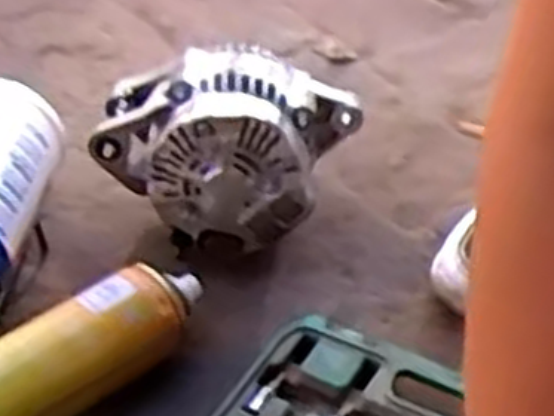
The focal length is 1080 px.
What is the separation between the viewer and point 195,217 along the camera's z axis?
76.0cm

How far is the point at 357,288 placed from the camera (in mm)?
771

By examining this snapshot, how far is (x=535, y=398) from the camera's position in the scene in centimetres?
33.0

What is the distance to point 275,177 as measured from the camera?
0.740 meters

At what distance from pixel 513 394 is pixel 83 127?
645 millimetres

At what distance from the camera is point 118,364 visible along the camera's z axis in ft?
2.174

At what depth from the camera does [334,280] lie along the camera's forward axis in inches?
30.57

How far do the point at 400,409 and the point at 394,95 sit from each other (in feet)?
1.139

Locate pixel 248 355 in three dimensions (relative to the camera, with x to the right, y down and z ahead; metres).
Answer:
(-0.019, 0.099, 0.722)

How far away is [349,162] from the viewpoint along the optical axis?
0.864 metres

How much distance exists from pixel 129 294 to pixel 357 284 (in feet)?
0.579

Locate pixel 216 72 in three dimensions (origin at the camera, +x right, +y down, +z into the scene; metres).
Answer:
(-0.042, -0.093, 0.759)

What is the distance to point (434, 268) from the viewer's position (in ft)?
2.444

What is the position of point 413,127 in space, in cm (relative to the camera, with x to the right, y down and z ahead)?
(11.3, -6.6, 90.3)

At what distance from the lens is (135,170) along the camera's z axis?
76.7cm
